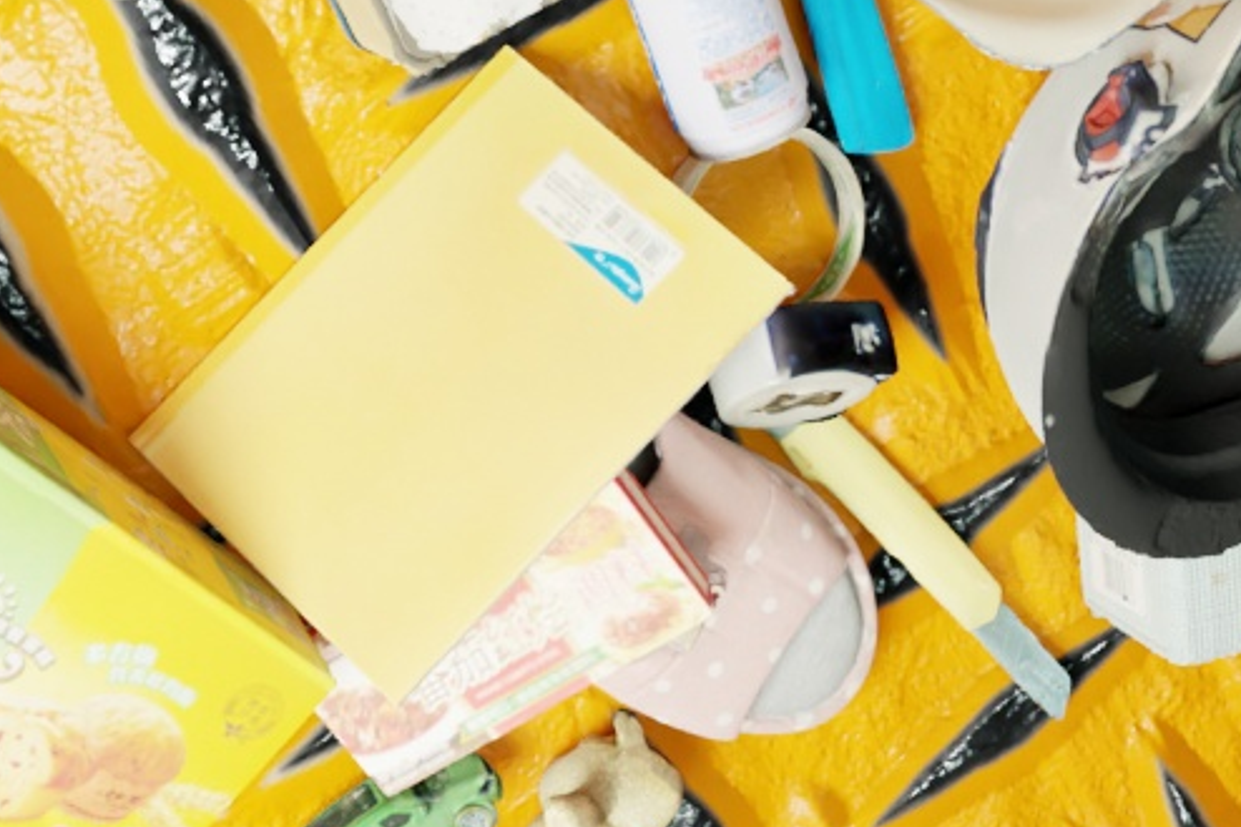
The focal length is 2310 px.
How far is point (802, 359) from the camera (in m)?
0.889
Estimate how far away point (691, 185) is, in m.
0.908
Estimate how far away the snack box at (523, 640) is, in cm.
86.9
